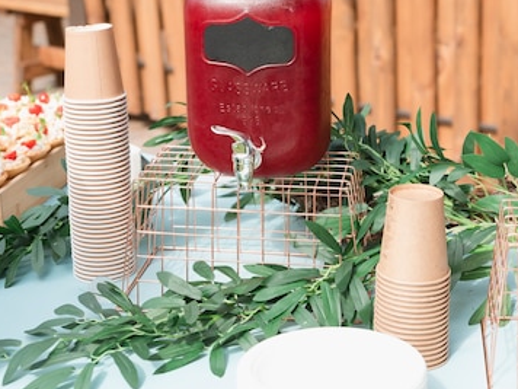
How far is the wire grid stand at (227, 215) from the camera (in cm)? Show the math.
Opposite edges: (133, 192), (363, 201)
Actual size ~ 32.4 cm
Size in the image = sqrt((363 - 133)**2 + (201 - 192)**2) = 230 px
Focal length ~ 1060 px
Depth = focal length * actual size / size in the image = 1060 * 32.4 / 230 = 149.3 cm
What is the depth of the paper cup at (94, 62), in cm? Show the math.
Opposite edges: (95, 23), (95, 100)
Actual size ~ 9.9 cm
Size in the image = 100 - 23 = 77 px
Depth = focal length * actual size / size in the image = 1060 * 9.9 / 77 = 136.3 cm
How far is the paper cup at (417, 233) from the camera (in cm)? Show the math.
Opposite edges: (411, 184), (412, 284)
Actual size ~ 11.1 cm
Size in the image = sqrt((412 - 411)**2 + (284 - 184)**2) = 100 px
Depth = focal length * actual size / size in the image = 1060 * 11.1 / 100 = 117.7 cm
